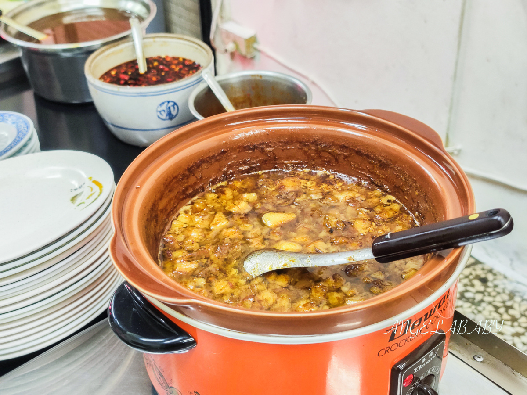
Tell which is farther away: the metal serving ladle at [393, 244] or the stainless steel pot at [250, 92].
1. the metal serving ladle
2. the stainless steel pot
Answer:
2
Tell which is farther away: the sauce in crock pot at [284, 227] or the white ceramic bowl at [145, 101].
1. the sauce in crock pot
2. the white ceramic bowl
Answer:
2
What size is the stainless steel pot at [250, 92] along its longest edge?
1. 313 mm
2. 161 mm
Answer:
2
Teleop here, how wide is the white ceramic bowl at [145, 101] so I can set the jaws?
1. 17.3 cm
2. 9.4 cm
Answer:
1
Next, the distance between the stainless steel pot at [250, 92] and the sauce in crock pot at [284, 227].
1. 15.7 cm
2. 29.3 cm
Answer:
2
